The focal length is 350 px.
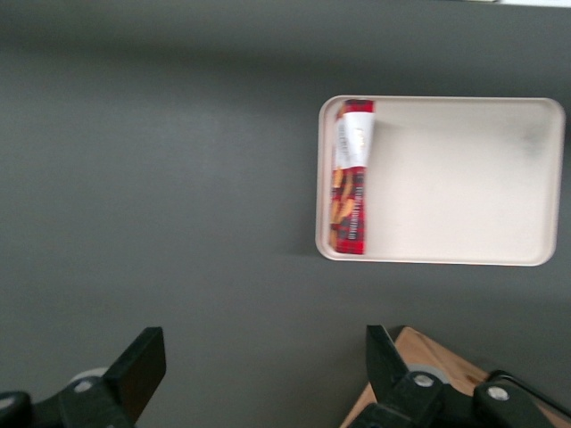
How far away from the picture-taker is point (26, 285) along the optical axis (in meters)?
0.616

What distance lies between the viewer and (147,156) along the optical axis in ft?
1.923

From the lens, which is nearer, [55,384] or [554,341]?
[554,341]

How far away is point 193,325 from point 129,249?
0.172 meters

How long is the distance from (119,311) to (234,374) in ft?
0.758

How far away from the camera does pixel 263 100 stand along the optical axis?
0.568 metres

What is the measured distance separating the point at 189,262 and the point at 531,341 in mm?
586

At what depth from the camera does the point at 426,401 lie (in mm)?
94

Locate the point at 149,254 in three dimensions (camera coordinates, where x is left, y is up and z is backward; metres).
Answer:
(0.240, -0.062, -0.598)

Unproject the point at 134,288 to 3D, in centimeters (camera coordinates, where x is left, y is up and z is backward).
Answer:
(27.0, -12.2, -60.3)

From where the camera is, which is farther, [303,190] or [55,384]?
[55,384]

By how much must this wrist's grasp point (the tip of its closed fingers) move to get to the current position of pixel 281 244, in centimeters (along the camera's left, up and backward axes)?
(-0.1, 0.8, -41.9)

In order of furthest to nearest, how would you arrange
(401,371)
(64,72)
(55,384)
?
1. (55,384)
2. (64,72)
3. (401,371)

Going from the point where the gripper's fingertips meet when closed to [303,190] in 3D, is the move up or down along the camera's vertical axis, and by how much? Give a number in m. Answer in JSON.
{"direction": "up", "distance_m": 0.099}

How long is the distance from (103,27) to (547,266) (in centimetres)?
83.2

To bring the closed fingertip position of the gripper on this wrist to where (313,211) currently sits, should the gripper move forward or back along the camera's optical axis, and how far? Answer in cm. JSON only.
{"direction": "forward", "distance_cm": 41.2}

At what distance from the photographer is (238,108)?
0.571 meters

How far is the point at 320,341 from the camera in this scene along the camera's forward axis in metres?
0.589

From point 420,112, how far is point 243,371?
527 mm

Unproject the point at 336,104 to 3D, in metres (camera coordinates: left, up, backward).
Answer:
(-0.079, 0.185, -0.560)

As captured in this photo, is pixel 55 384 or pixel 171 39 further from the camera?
pixel 55 384

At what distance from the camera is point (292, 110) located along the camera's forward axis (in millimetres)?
566

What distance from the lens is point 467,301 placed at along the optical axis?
57.0 cm

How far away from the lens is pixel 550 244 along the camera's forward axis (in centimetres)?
55.6

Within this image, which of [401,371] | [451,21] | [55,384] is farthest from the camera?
[55,384]

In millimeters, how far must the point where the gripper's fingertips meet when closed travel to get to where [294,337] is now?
454

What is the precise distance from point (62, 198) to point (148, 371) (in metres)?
0.587
